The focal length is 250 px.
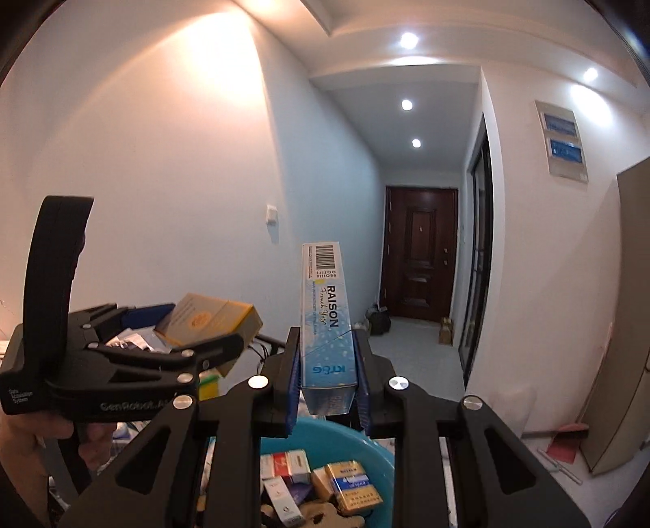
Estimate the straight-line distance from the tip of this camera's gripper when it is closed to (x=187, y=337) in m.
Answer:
0.11

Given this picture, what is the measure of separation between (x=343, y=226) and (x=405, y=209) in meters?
1.89

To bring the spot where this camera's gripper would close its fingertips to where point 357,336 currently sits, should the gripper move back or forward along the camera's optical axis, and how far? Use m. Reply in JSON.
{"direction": "back", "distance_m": 0.022}

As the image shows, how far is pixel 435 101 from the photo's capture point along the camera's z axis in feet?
5.38

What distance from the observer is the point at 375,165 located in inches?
128.60

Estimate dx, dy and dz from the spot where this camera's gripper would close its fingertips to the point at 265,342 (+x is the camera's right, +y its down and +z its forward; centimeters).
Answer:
(-18.2, 18.5, 60.6)

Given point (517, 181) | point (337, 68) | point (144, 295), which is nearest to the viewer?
point (144, 295)

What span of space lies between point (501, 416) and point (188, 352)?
1546 mm

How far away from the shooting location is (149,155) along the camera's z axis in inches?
25.54

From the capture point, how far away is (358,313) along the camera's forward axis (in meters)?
3.07

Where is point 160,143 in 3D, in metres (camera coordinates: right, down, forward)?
(-0.595, -0.462, 0.679)

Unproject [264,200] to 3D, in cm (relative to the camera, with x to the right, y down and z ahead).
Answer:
(-32.0, -38.0, 128.5)

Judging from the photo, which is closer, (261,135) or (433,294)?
(261,135)

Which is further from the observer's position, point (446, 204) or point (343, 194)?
point (446, 204)

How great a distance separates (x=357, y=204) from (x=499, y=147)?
5.721 feet

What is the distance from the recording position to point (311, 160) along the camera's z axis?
1.68 meters

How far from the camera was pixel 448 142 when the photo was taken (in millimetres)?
2388

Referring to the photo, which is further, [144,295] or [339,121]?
[339,121]

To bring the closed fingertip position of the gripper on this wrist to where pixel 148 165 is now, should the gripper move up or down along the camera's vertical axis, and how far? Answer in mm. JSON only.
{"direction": "up", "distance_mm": 408}

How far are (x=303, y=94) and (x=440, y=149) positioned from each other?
79.82 inches

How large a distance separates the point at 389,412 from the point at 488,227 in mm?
2305

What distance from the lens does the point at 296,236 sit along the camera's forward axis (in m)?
1.61

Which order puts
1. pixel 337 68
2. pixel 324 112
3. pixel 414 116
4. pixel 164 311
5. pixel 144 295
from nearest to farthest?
pixel 164 311 → pixel 144 295 → pixel 337 68 → pixel 324 112 → pixel 414 116

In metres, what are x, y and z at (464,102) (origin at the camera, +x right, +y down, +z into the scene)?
(1.182, -1.423, 1.505)

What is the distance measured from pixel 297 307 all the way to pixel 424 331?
2.38 metres

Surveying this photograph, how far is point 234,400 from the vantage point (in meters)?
0.07

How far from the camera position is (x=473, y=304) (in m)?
2.27
